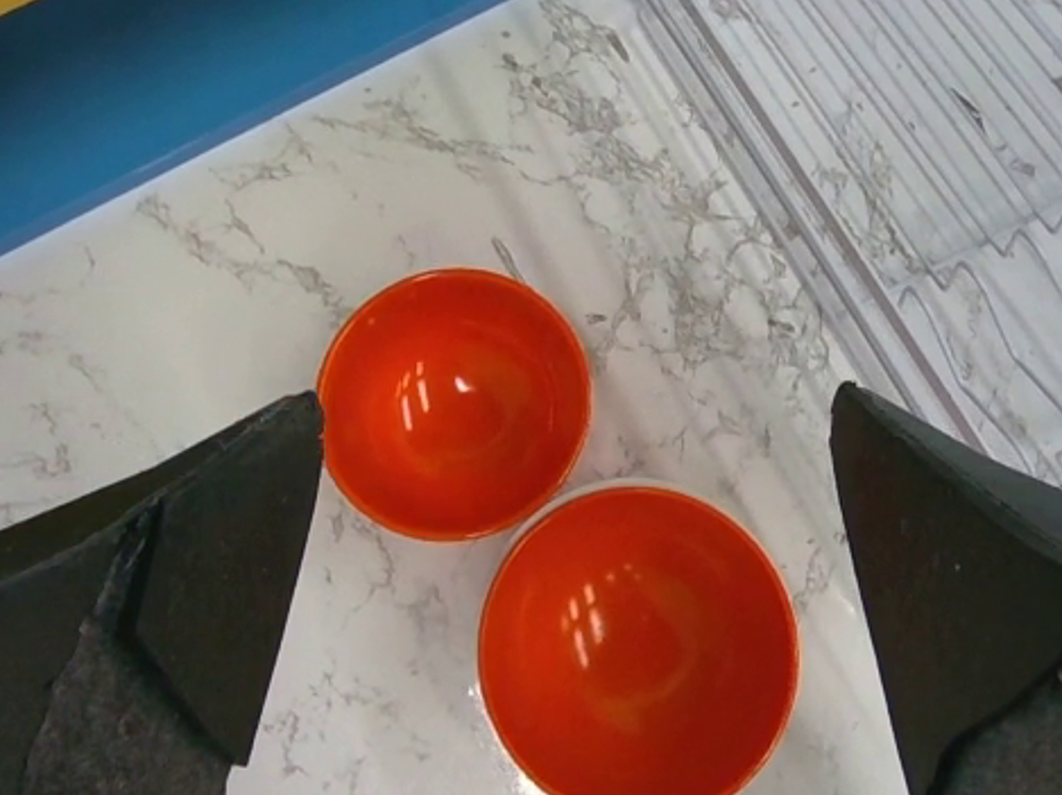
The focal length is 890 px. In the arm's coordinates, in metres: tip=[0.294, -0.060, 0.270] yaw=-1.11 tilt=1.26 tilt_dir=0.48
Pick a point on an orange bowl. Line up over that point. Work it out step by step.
Orange bowl: at (639, 623)
Spot straight below the gripper: (615, 550)
Error right in the image ~ 0.008 m
Error up in the image ~ -0.026 m
Image right, in the arm's axes = (cos(yaw), sin(yaw)) = (cos(-1.11), sin(-1.11)) = (0.445, -0.896)
Image up, in the arm's axes = (-sin(yaw), cos(yaw)) = (0.896, 0.445)
Move = error right * image right + error up * image up = 0.008 * (0.445, -0.896) + (-0.026) * (0.896, 0.445) = (-0.020, -0.019) m
New position = tip + move = (0.294, -0.060) + (-0.020, -0.019) = (0.274, -0.079) m
Distance to move = sqrt((-0.020)**2 + (-0.019)**2) = 0.028 m
Already lined up (within 0.02 m)? 0.028 >= 0.02, so no
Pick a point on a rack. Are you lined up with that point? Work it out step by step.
Rack: at (974, 7)
Spot straight below the gripper: (615, 550)
Error right in the image ~ 0.197 m
Error up in the image ~ 0.285 m
Image right, in the arm's axes = (cos(yaw), sin(yaw)) = (cos(-1.11), sin(-1.11)) = (0.445, -0.896)
Image up, in the arm's axes = (-sin(yaw), cos(yaw)) = (0.896, 0.445)
Move = error right * image right + error up * image up = 0.197 * (0.445, -0.896) + 0.285 * (0.896, 0.445) = (0.343, -0.050) m
New position = tip + move = (0.294, -0.060) + (0.343, -0.050) = (0.637, -0.110) m
Distance to move = sqrt(0.343**2 + (-0.050)**2) = 0.347 m
Lined up (within 0.02 m)? 0.347 >= 0.02, so no
